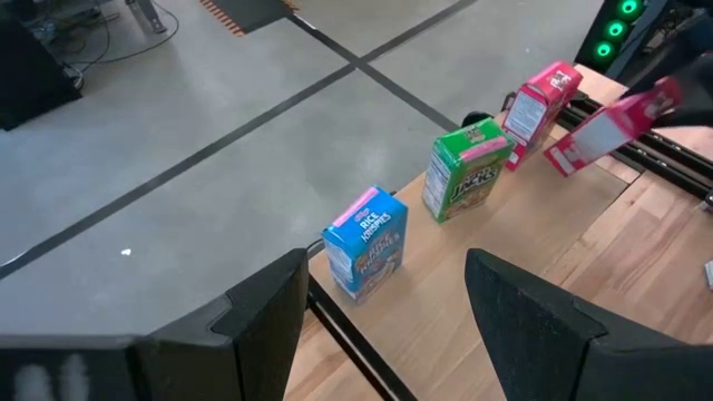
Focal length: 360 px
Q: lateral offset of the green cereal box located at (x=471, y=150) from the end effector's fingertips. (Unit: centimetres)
10.3cm to the right to line up with the green cereal box located at (x=471, y=150).
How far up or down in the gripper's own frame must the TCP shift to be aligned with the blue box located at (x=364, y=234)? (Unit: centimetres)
The TCP, moving up or down in the gripper's own frame to center on the blue box located at (x=364, y=234), needs to go 7.7cm down.
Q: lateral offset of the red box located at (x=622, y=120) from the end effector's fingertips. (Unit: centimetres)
25.2cm to the right to line up with the red box located at (x=622, y=120).
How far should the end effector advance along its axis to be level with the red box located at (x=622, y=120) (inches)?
Approx. 10.5in.
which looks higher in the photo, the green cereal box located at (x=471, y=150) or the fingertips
The green cereal box located at (x=471, y=150) is higher in the photo.
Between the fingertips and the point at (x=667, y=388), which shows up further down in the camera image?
In the camera image, the point at (x=667, y=388) appears further down.
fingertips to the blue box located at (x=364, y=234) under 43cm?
Yep
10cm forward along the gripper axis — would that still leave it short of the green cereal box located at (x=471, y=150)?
Yep
